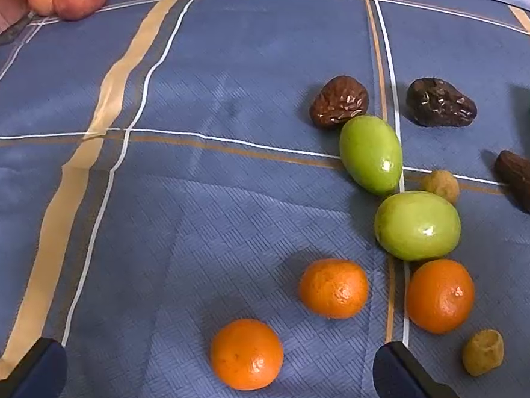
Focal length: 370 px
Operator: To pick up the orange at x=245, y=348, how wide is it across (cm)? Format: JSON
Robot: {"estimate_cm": 3.4}
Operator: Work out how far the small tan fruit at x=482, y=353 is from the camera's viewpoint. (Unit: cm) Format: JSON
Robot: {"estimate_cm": 14.5}
